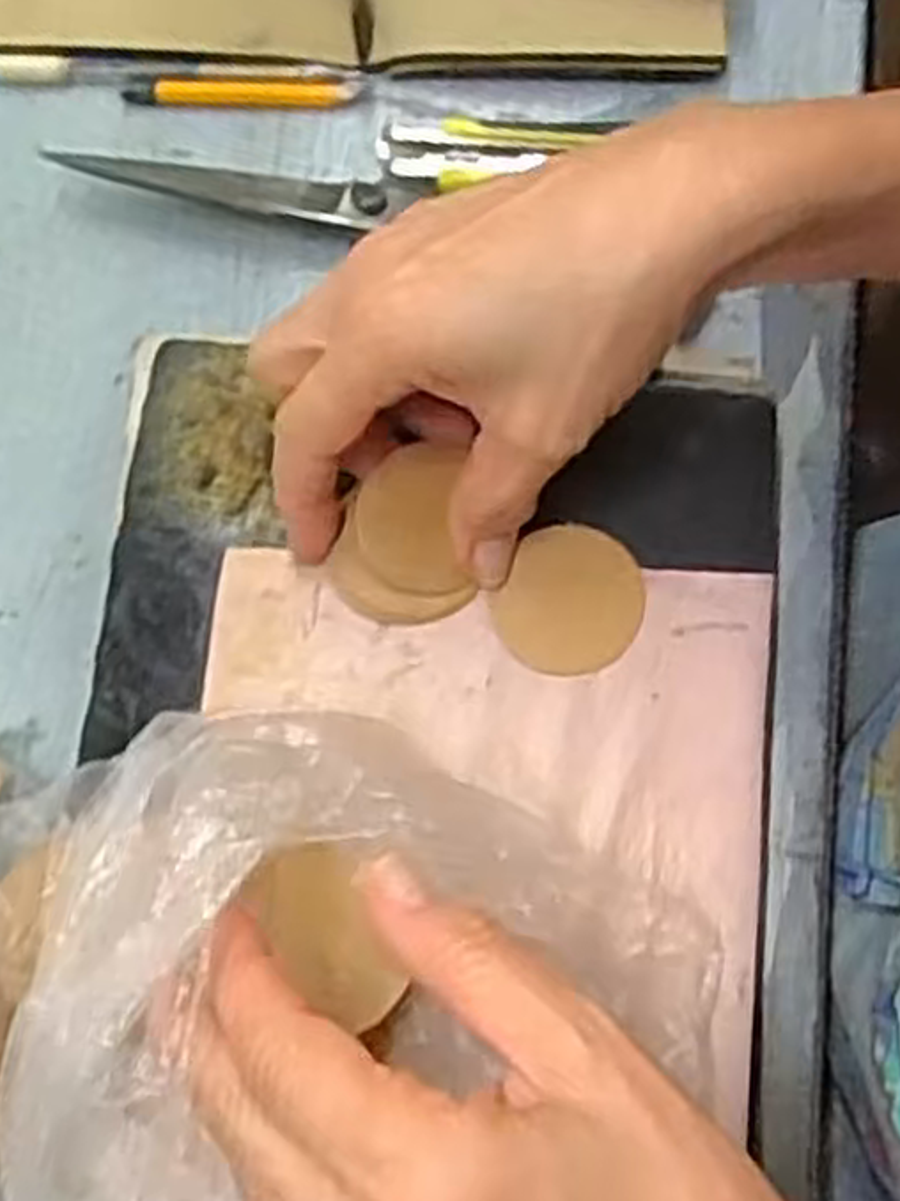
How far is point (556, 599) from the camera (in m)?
0.379
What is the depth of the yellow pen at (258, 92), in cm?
46.4
